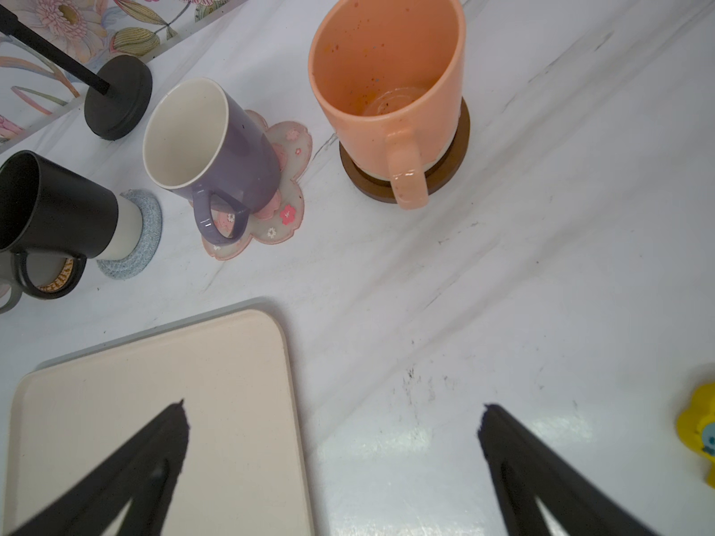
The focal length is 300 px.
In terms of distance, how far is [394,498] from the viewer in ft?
0.748

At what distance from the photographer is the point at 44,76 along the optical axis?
40.4 cm

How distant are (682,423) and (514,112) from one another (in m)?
0.212

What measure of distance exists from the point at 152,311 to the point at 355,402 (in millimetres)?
240

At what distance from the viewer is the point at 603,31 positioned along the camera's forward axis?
0.765 feet

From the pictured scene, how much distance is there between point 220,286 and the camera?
0.294 m

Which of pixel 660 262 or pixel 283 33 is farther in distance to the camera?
pixel 283 33

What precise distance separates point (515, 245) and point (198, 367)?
29.6cm

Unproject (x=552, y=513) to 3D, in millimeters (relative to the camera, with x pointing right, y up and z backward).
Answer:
(42, -50, -72)

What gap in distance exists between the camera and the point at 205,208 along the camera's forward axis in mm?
217

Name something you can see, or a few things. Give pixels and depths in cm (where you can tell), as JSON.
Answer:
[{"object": "purple cup", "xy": [212, 144]}, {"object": "brown disc", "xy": [460, 139]}, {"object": "orange cup", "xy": [388, 84], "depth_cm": 24.3}]

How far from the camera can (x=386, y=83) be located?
241mm

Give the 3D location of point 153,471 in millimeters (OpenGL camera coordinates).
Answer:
(-54, -50, -77)

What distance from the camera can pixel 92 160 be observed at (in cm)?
38.1

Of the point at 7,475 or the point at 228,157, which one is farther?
the point at 7,475

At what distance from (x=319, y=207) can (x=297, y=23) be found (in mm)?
206

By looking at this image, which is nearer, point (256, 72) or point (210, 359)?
point (210, 359)

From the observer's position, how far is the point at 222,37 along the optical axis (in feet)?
1.132
